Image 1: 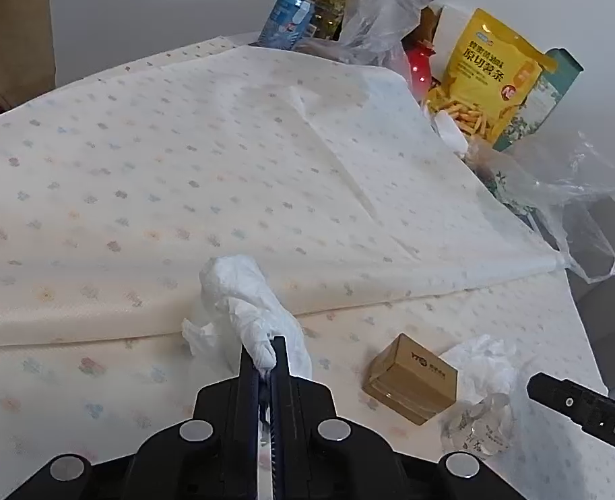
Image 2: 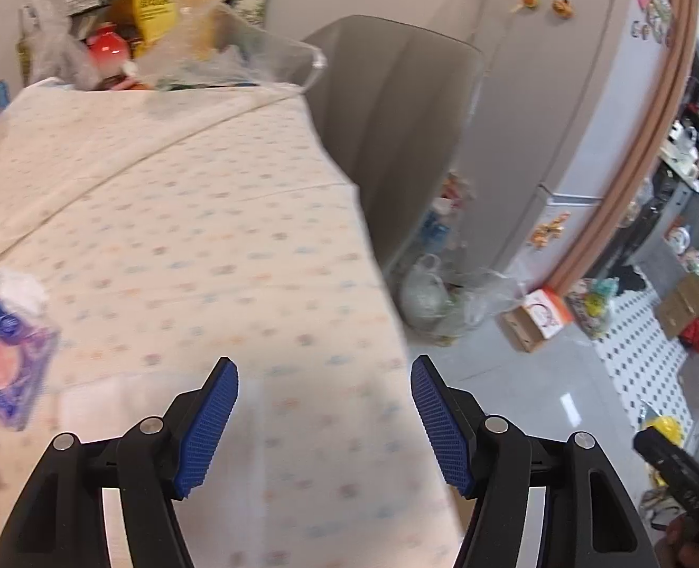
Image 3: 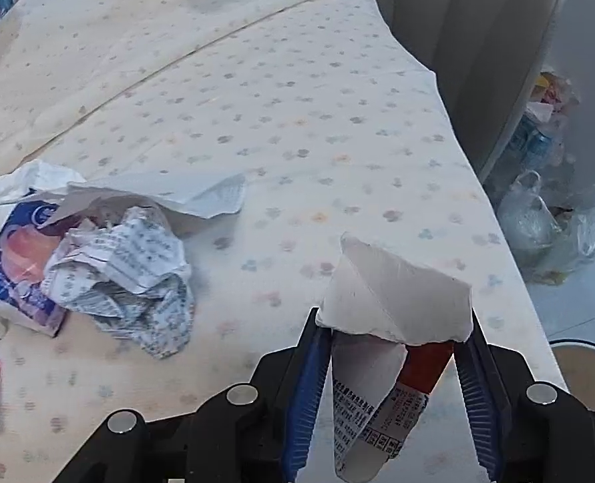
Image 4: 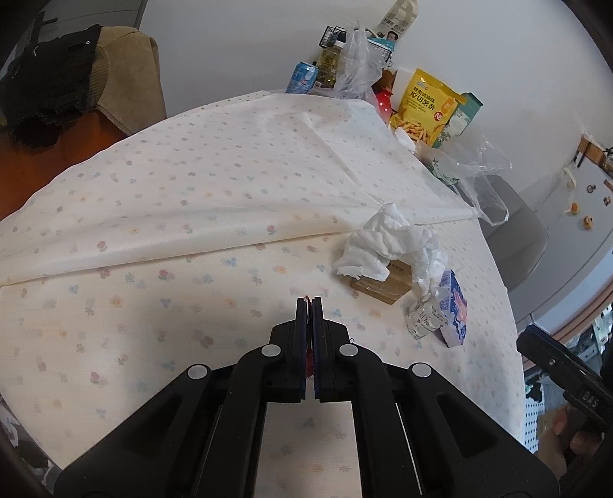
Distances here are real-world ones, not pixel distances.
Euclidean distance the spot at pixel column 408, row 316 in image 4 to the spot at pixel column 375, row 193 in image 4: 0.198 m
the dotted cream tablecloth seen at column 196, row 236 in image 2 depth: 0.217 m
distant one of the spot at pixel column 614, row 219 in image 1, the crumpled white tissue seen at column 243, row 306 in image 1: the spot at pixel column 614, row 219 in image 1
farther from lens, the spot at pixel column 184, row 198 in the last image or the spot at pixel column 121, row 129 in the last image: the spot at pixel column 121, row 129 in the last image
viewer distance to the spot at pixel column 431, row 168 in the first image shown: 0.548 m
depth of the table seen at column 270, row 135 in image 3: 0.262 m
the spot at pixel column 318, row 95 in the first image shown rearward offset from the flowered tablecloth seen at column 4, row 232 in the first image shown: 0.334 m
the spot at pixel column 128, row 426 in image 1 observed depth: 0.147 m
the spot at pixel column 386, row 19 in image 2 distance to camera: 0.564 m
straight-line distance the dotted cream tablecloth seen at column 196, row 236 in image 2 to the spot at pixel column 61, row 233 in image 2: 0.131 m
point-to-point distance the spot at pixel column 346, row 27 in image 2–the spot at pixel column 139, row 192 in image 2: 0.645 m
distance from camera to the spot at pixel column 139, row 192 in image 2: 0.238 m
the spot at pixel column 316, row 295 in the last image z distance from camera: 0.180 m
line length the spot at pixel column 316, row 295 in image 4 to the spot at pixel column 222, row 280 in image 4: 0.071 m
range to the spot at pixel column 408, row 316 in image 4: 0.195 m
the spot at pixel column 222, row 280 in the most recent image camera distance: 0.157 m
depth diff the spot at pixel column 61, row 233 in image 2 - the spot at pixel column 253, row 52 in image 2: -0.222 m
